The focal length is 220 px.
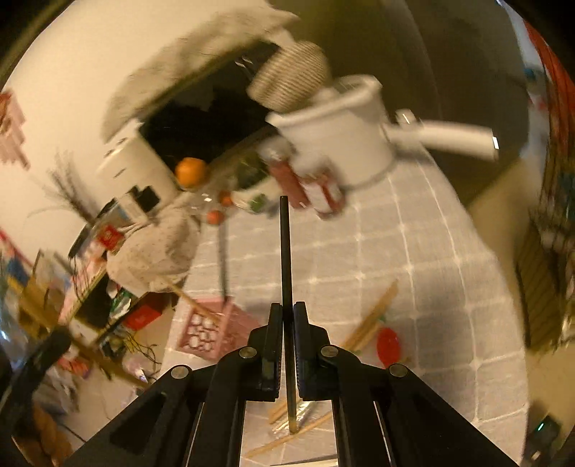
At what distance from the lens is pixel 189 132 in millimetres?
491

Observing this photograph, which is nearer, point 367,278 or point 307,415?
point 307,415

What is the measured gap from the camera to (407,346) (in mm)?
209

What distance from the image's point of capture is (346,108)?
0.280 m

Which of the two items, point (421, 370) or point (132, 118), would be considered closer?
point (421, 370)

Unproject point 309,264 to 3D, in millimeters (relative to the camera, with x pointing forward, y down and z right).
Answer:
(354, 20, 33)

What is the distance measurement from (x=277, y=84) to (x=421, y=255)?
36.5cm

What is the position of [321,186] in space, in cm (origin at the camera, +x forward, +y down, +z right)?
(34.1, -10.5, 5.2)

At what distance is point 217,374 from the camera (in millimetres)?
61

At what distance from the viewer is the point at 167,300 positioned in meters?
1.044

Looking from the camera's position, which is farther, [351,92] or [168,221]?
[168,221]

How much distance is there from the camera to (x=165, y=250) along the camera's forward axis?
668 mm

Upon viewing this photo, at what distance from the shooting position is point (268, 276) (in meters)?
0.379

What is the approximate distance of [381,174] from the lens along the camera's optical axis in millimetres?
388

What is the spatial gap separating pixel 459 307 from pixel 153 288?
90.8 cm

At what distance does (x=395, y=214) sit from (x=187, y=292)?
1.480ft

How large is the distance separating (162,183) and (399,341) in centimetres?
75.7
